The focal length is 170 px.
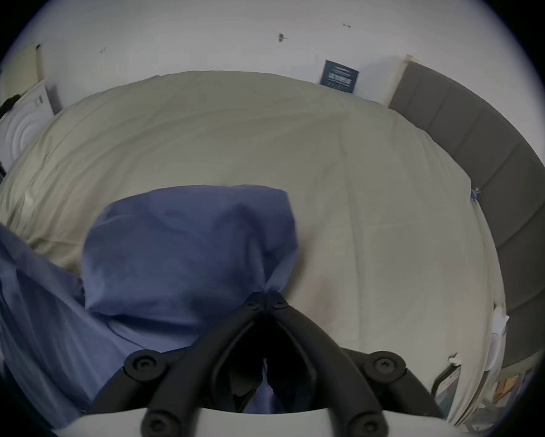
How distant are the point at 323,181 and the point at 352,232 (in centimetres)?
6.6

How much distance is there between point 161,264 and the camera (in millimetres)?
114

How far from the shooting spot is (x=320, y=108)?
1.061ft

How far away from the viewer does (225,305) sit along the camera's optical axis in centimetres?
10.8

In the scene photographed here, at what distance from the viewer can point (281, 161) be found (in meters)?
0.19

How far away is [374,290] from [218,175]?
0.18 meters

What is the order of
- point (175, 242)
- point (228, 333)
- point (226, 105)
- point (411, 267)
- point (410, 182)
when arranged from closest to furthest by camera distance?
1. point (228, 333)
2. point (175, 242)
3. point (411, 267)
4. point (410, 182)
5. point (226, 105)

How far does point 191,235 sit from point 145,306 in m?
0.07

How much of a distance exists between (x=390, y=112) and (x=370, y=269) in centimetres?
69.8

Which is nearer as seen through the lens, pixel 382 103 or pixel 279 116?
pixel 279 116

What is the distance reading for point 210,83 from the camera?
1.245ft

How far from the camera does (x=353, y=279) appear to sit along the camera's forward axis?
0.433ft

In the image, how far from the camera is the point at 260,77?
50.3 cm

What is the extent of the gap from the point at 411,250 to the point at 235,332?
0.658ft

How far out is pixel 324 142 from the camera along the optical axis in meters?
0.23

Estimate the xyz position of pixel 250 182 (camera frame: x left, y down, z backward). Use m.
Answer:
(0.022, -0.036, -0.168)

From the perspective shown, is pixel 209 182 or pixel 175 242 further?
pixel 209 182

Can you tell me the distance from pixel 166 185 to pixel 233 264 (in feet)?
0.35

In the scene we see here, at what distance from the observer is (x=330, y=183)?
0.19 m

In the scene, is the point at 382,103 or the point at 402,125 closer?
the point at 402,125

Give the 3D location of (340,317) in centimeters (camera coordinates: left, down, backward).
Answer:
(-5.4, 7.6, -11.5)

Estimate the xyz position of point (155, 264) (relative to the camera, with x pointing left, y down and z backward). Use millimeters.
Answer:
(91, 36, -112)

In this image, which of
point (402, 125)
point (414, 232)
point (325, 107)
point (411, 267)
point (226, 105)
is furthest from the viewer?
point (402, 125)
